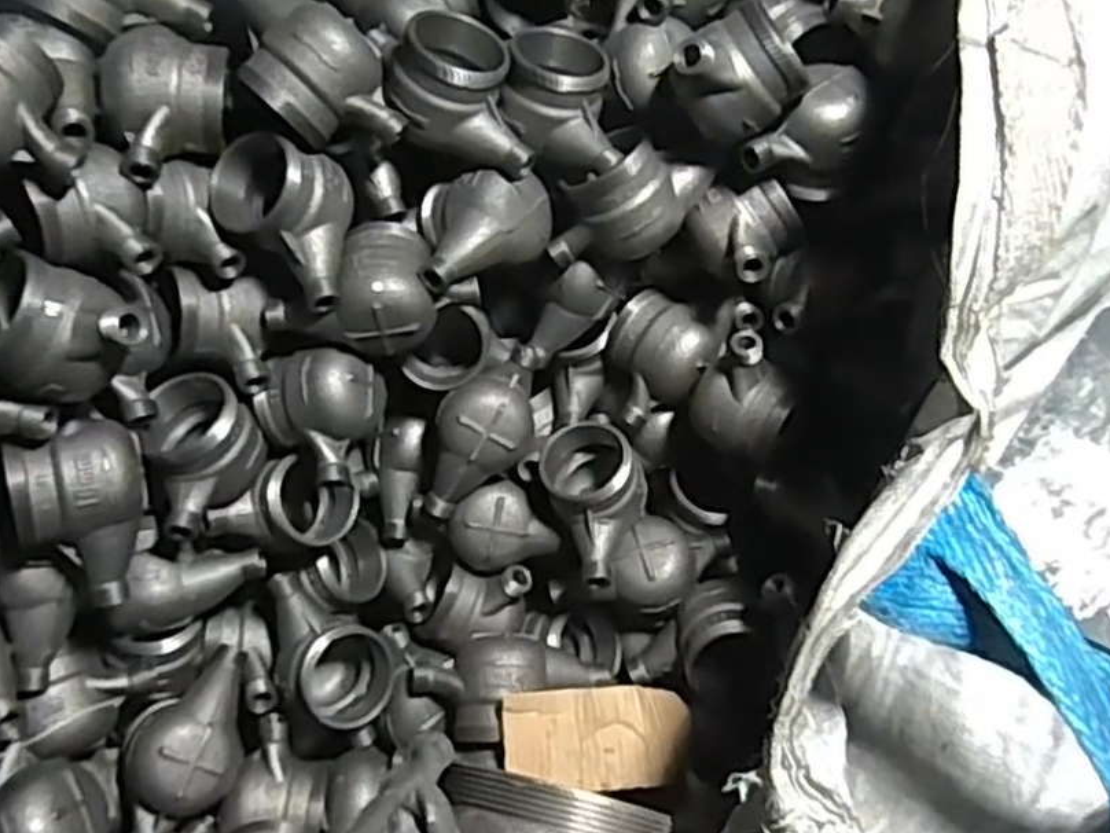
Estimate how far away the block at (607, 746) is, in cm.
71.7
